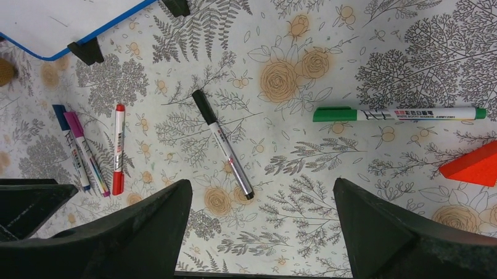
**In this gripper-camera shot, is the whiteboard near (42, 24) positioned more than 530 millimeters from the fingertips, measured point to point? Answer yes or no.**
no

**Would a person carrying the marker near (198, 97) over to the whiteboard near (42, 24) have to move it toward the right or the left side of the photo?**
left

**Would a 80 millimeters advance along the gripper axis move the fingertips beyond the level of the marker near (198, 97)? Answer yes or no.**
no

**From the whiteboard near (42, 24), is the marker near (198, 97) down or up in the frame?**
down

